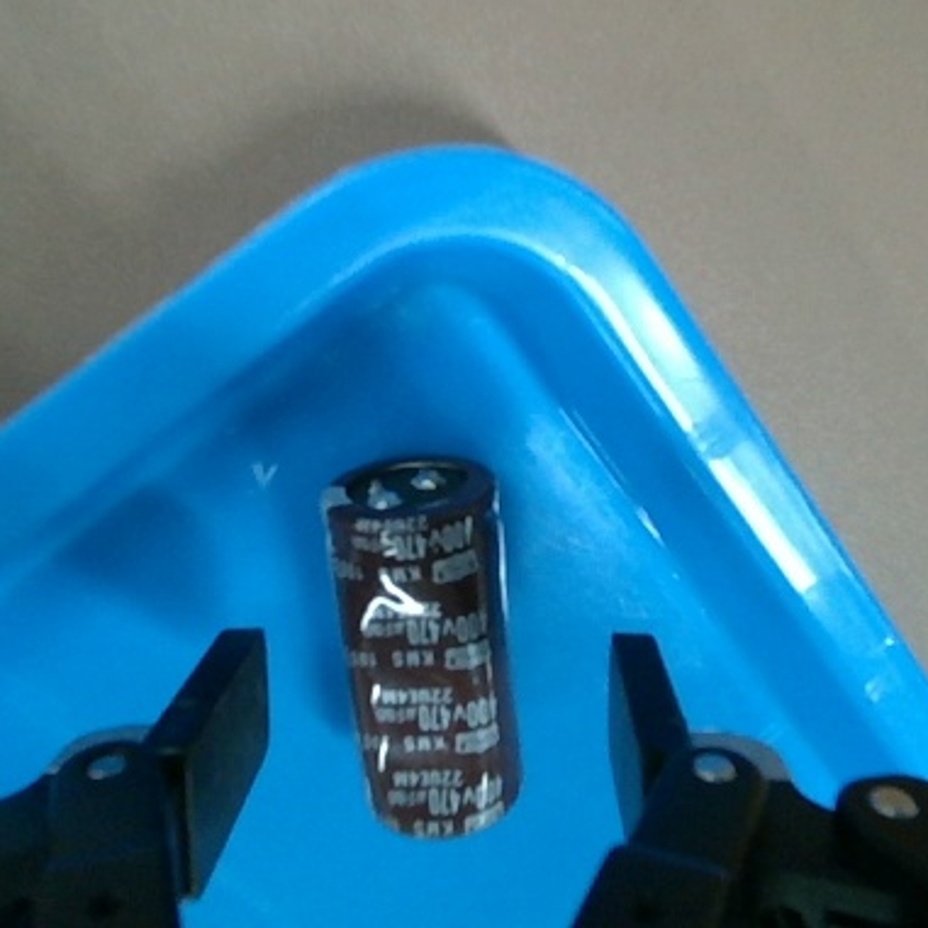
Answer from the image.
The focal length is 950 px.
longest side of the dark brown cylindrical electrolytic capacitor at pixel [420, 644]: 6.6 centimetres
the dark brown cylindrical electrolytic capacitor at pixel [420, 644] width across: 2.6 centimetres
